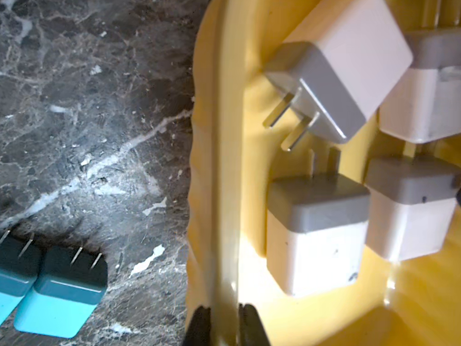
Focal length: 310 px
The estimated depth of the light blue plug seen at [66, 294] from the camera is 18.4cm.
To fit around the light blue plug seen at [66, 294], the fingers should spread 3.9cm.
